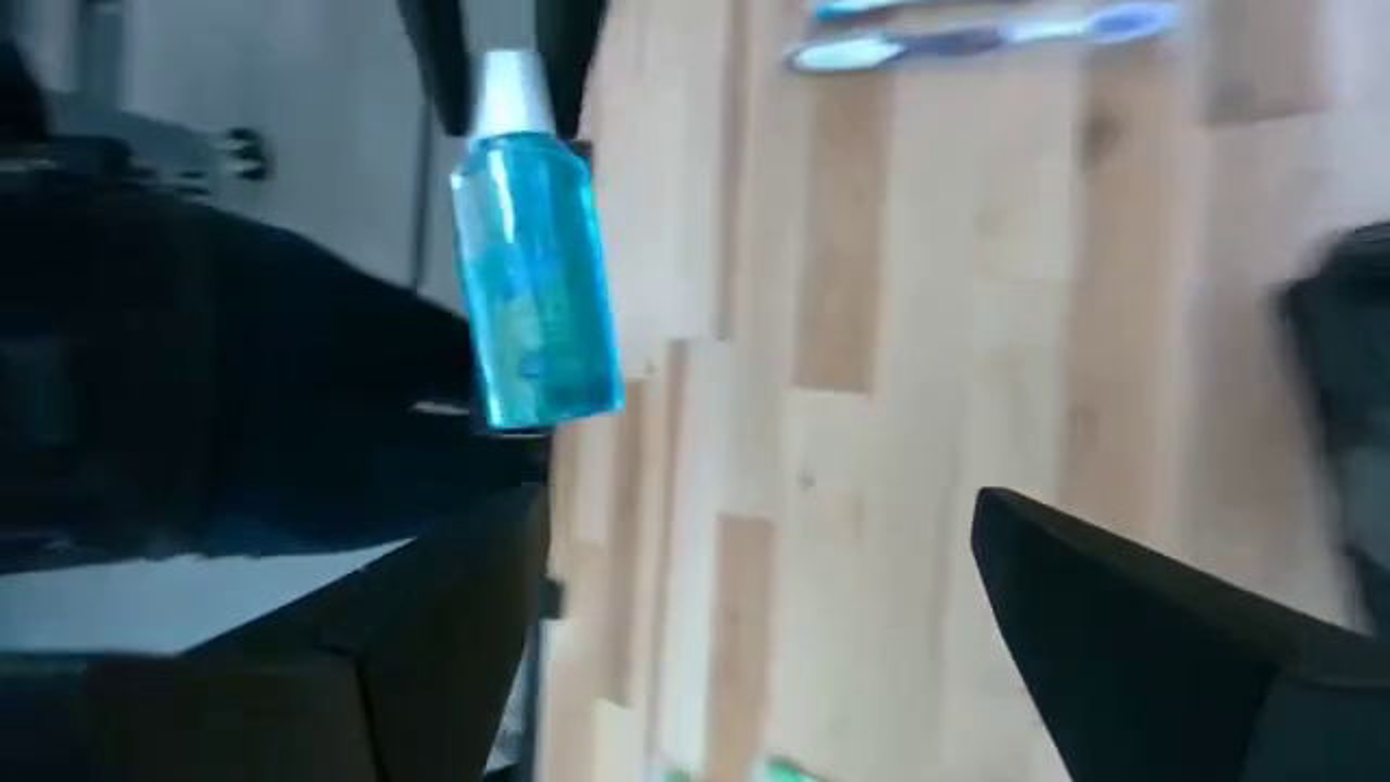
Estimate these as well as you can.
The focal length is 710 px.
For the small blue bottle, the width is thirty-four millimetres.
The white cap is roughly seventeen millimetres across.
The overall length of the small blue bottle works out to eighty-seven millimetres.
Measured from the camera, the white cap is one hundred sixty-three millimetres away.
